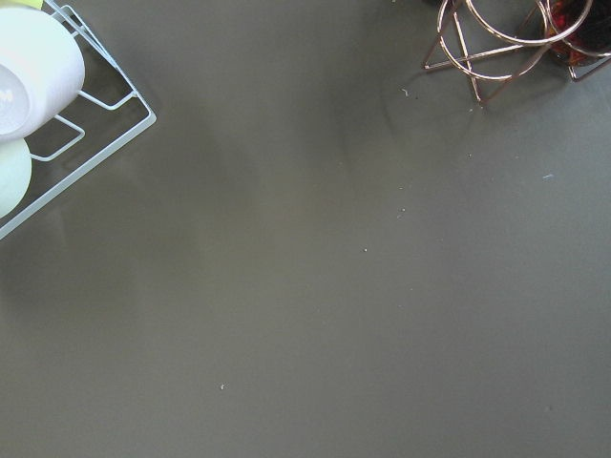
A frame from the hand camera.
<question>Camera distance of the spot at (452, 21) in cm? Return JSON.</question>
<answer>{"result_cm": 40.6}</answer>
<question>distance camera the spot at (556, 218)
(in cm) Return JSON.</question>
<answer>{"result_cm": 39.2}</answer>
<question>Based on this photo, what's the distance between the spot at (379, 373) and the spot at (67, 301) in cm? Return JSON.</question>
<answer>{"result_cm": 28.3}</answer>
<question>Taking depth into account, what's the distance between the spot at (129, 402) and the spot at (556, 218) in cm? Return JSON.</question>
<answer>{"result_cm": 40.9}</answer>
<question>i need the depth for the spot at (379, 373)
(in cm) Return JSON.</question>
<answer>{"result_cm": 38.7}</answer>
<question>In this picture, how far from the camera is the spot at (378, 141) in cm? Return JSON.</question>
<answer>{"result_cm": 39.9}</answer>
